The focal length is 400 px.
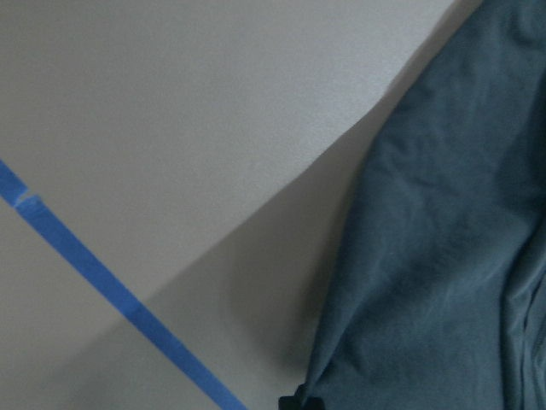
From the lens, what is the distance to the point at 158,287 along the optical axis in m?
0.18

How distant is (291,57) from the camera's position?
0.632 ft

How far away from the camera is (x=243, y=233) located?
0.20 meters

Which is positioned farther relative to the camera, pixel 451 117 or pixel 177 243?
pixel 451 117

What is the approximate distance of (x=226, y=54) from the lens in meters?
0.18

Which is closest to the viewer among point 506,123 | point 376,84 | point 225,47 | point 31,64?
point 31,64

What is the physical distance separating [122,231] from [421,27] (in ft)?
0.62

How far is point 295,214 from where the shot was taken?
0.670 ft

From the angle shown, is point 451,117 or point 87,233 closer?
point 87,233

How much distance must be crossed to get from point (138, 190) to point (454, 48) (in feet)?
0.62

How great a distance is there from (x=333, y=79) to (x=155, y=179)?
10.1cm

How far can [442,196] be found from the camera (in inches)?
8.98

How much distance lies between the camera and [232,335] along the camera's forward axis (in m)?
0.20

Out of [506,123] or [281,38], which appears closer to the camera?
[281,38]

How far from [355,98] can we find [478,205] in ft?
0.33

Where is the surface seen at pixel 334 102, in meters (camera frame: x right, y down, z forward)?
(0.032, -0.054, 0.204)

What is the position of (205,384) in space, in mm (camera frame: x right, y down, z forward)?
(-34, 89, 199)

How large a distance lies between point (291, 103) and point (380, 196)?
6.8 cm

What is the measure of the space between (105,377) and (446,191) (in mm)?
202

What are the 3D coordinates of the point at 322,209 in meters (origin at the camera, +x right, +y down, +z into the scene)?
(0.026, 0.001, 0.209)

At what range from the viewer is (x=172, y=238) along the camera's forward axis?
7.20 inches

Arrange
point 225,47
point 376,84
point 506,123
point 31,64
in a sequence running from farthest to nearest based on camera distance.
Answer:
point 506,123, point 376,84, point 225,47, point 31,64

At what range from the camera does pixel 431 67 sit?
220 mm
